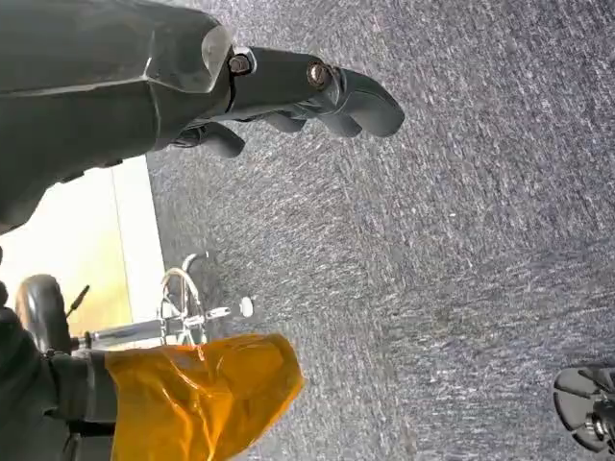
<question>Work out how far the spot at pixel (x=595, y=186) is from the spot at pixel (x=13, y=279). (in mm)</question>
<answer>1308 millimetres</answer>
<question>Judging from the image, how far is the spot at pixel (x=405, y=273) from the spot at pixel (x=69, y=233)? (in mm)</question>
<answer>1039 millimetres</answer>
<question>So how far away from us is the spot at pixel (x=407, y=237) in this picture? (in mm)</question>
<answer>705 millimetres</answer>
